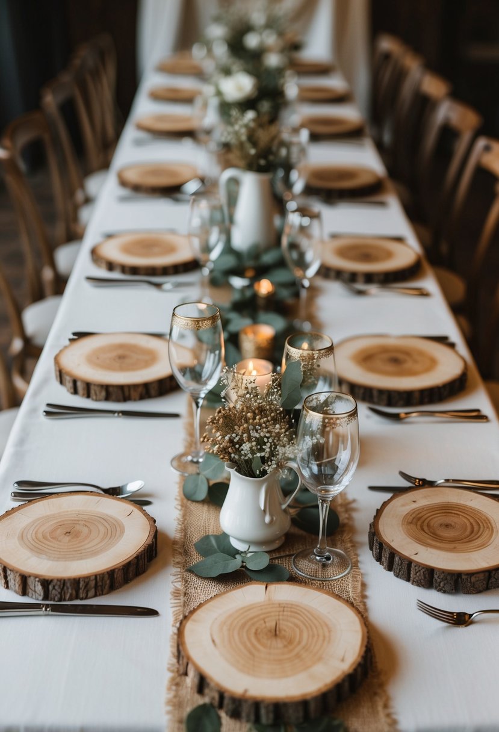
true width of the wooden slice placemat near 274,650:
0.23 meters
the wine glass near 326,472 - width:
0.07 meters
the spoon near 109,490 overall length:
0.19 meters
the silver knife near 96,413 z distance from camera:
2.14 meters
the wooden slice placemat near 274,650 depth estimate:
1.56 meters
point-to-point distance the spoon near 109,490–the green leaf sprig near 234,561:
0.26 meters
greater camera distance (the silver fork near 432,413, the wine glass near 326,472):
the silver fork
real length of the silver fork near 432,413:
0.20 meters
